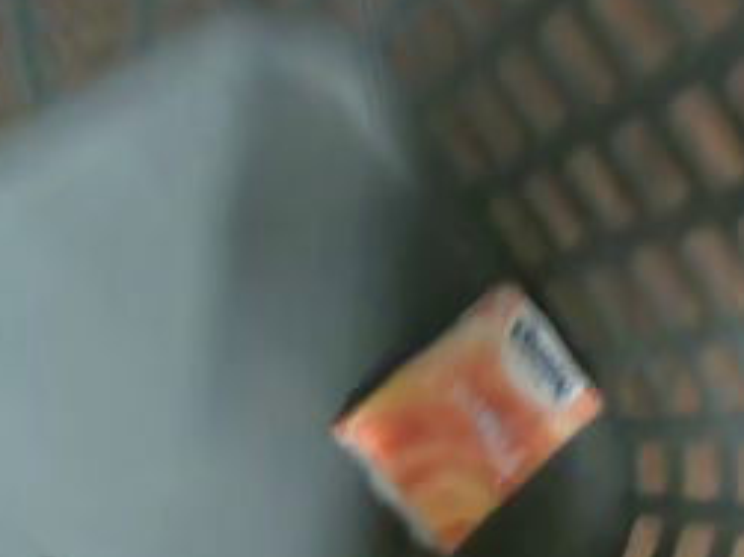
The length of the orange packet located at (460, 425) is what? A rough figure will do. Don't use digits. Eight centimetres
Planning a pinch grasp on the orange packet located at (460, 425): how wide is it? A rough figure will do. Don't use digits. Five centimetres
For this image, determine the depth of the orange packet located at (460, 425). A rough figure will do. Don't use digits. Thirty centimetres
